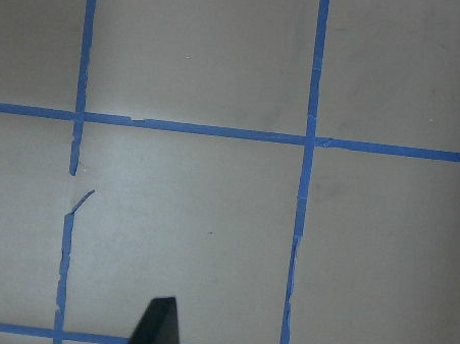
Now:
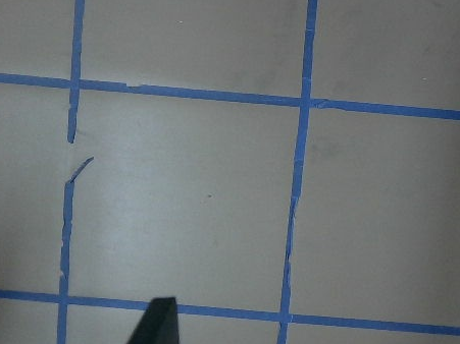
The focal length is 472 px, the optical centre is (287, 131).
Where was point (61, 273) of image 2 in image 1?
[57, 307]
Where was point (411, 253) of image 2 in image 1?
[414, 297]
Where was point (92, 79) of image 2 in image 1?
[96, 112]
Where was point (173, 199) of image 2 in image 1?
[174, 236]
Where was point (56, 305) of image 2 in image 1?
[50, 340]
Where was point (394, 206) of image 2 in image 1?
[397, 248]
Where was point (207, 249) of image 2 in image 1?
[206, 287]
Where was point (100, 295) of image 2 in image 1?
[95, 331]
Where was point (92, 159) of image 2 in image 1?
[93, 192]
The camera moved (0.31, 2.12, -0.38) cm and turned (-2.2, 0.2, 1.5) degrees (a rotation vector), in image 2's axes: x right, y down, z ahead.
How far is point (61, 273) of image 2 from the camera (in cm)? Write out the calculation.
Same point in image 1: (57, 307)
Lens distortion: small
Corrected for the turn = (57, 307) rotated by (2.2, -0.2, -1.5) degrees = (63, 293)
Disparity in y = 293 - 273 = 20 px
Pixels from centre = 293 - 131 = 162 px
Depth = (focal length · move down - pixels from centre · move ahead) / disparity = (472 · 2.12 - 162 · (-0.38)) / 20 = (1000.64 - (-61.56)) / 20 = 1062.2 / 20 = 53.1 cm
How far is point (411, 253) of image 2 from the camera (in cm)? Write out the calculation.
Same point in image 1: (414, 297)
Lens distortion: small
Corrected for the turn = (414, 297) rotated by (2.2, -0.2, -1.5) degrees = (415, 273)
Disparity in y = 273 - 253 = 20 px
Pixels from centre = 273 - 131 = 142 px
Depth = (focal length · move down - pixels from centre · move ahead) / disparity = (472 · 2.12 - 142 · (-0.38)) / 20 = (1000.64 - (-53.96)) / 20 = 1054.6 / 20 = 52.7 cm
